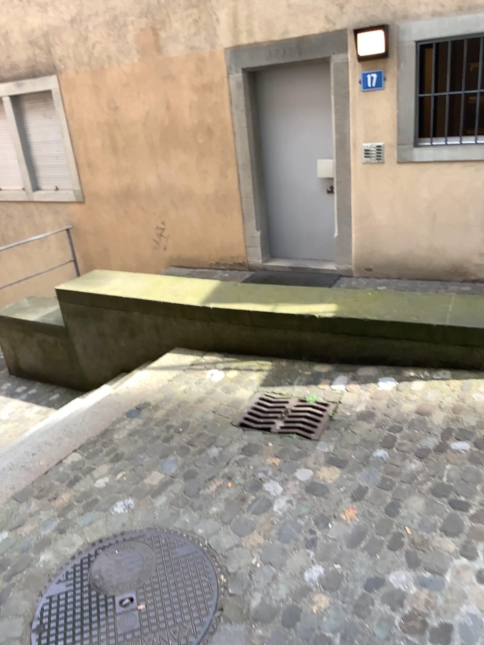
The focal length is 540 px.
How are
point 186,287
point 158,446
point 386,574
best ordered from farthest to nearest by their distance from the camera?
point 186,287
point 158,446
point 386,574

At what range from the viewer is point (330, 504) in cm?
234

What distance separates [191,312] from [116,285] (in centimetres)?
83

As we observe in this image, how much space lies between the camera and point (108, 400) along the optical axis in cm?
339

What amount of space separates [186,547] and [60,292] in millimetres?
2885

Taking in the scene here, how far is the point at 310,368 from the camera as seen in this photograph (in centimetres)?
352

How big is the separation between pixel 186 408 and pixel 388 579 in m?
1.61

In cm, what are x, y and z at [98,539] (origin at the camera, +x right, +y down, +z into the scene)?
(-61, 96, 231)

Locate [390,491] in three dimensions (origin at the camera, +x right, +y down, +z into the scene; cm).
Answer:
(66, 77, 236)

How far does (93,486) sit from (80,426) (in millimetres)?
565

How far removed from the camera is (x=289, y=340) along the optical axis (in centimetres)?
358

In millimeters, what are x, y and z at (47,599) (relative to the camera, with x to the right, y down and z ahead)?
(-730, 1076, 2041)

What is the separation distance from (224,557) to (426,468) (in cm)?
100

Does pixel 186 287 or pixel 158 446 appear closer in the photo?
pixel 158 446

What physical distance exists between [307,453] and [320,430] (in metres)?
0.21

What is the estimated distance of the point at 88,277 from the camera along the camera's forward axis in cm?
461

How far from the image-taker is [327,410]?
3.05 m

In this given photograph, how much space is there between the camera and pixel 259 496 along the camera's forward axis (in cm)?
244

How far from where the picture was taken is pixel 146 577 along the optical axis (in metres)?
2.09

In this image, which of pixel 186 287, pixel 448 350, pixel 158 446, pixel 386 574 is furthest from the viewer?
pixel 186 287

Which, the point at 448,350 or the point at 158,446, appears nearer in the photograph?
the point at 158,446

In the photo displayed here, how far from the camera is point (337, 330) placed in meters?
3.42
